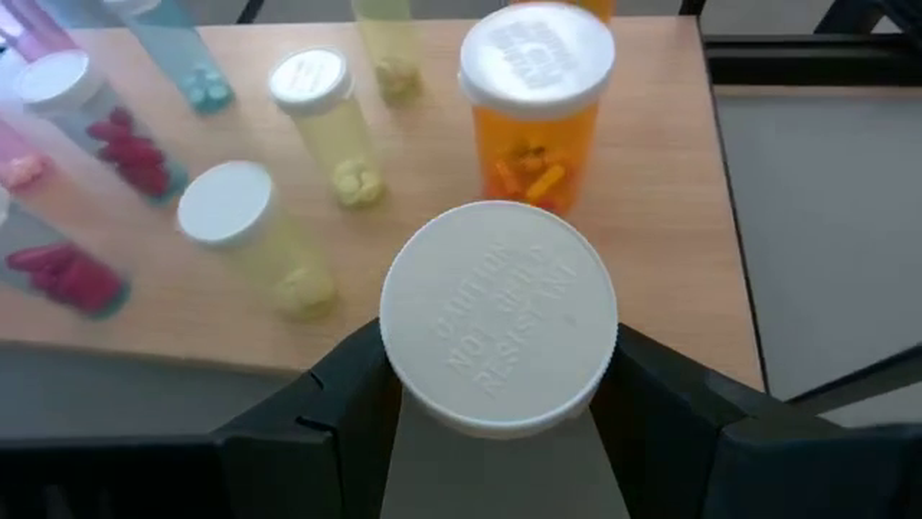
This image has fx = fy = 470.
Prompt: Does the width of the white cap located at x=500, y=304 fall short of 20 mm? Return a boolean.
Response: False

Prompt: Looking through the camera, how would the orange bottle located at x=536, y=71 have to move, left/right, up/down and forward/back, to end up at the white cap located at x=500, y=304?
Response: Left: 13 mm, down: 60 mm, back: 39 mm

